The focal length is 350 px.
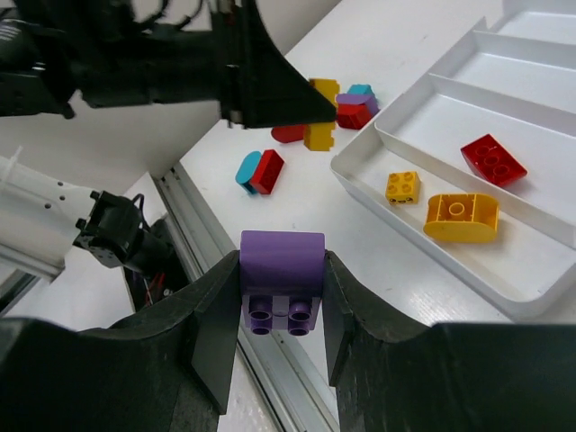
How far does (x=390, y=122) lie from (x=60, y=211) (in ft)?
1.436

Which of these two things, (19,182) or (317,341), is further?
(19,182)

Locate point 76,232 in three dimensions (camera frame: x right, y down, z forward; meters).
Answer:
(-0.290, 0.025, 0.462)

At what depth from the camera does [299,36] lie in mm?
815

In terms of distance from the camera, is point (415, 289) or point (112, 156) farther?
point (112, 156)

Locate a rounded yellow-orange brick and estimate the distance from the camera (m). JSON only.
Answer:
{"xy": [462, 216], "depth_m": 0.314}

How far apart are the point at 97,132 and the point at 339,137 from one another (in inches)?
19.97

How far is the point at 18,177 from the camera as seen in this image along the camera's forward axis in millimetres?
425

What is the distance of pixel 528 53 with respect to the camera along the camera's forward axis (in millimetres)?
409

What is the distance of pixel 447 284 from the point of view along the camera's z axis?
330mm

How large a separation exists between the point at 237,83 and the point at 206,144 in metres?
0.489

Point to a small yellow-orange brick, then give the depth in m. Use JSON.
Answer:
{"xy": [402, 186], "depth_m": 0.389}

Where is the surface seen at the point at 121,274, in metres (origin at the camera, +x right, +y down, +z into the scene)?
(-0.316, 0.111, 0.637)

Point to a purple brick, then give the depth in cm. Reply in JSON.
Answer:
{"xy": [281, 256], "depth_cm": 13.1}

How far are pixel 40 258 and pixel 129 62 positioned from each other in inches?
27.38

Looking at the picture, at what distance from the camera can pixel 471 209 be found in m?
0.321

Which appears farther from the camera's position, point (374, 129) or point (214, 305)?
point (374, 129)

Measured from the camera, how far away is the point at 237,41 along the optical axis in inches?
10.15

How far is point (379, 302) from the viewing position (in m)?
0.091

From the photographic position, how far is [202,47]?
0.871 feet
